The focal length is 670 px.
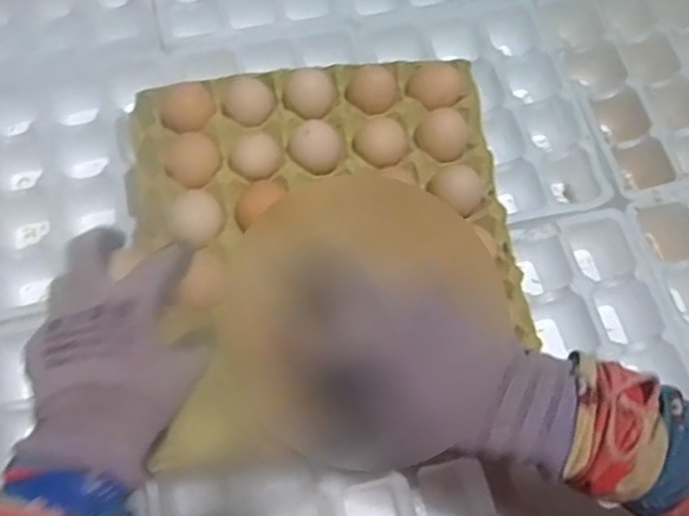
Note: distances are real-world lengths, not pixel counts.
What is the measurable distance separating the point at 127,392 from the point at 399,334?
21.3cm

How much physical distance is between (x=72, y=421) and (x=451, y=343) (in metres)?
0.27

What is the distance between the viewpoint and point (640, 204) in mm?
605

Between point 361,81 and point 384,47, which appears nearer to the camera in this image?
point 361,81

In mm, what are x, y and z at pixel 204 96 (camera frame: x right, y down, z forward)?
(-111, -128, 527)

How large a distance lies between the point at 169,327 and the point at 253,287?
6.4 centimetres

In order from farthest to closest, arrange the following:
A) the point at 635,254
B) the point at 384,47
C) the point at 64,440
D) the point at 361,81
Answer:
the point at 384,47 > the point at 635,254 > the point at 361,81 > the point at 64,440

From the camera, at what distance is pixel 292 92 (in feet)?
1.75

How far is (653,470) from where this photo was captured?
30.7 cm

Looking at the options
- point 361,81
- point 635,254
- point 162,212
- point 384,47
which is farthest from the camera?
point 384,47

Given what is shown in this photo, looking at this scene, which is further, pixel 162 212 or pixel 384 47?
pixel 384 47

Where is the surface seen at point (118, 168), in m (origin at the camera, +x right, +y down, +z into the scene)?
(-0.204, -0.081, 0.597)

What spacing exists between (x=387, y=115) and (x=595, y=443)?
0.31m

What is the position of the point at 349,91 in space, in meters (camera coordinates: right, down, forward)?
(0.004, -0.135, 0.539)

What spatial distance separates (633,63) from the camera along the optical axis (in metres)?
0.66

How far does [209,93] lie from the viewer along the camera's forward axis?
52.7 centimetres

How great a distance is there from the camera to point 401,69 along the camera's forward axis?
0.55m

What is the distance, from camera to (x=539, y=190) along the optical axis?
2.001 ft

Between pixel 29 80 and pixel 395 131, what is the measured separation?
366 millimetres

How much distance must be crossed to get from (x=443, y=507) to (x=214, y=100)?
37.7 centimetres

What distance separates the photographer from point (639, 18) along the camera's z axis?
2.267 feet

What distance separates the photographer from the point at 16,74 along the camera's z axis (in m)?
0.63
